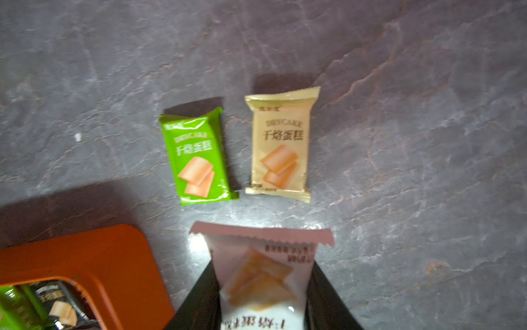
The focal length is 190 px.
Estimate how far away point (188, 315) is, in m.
0.062
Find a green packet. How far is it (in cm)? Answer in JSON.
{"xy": [193, 135], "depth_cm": 14.7}
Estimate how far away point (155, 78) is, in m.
0.153
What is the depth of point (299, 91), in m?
0.133
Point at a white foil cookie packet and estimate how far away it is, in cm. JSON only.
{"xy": [262, 259], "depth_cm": 7.3}
